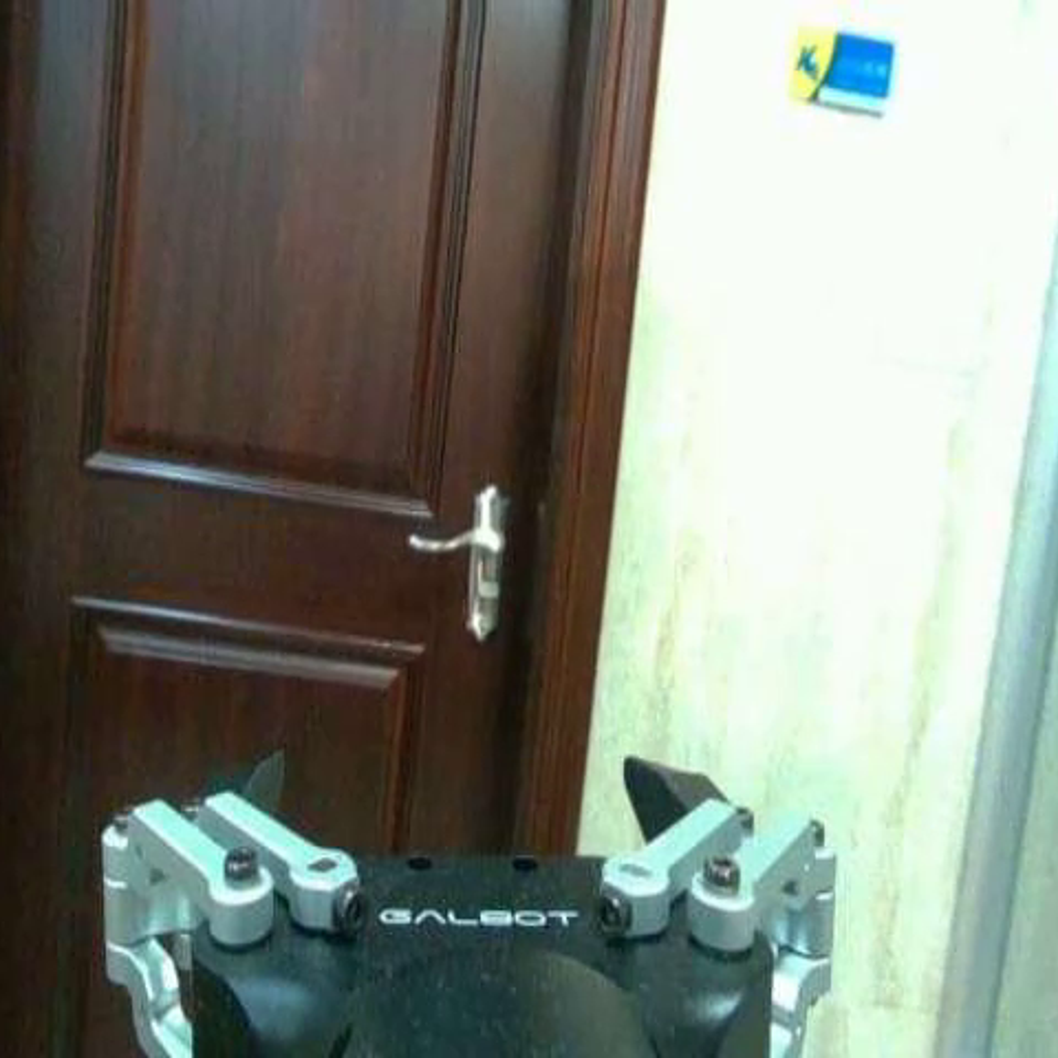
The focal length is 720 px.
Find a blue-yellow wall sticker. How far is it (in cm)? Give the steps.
Position in the image: (843, 71)
Opposite edges: (791, 61), (889, 78)
Apparent span = sqrt((889 - 791)^2 + (78 - 61)^2) = 99 px
Real span ≈ 11.5 cm
Distance from the camera = focal length * real span / apparent span = 720 * 11.5 / 99 = 83.6 cm
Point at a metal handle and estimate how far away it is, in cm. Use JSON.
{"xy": [486, 541], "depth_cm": 87.5}
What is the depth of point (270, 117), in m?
0.86
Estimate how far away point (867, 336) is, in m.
0.82
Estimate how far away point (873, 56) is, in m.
0.81
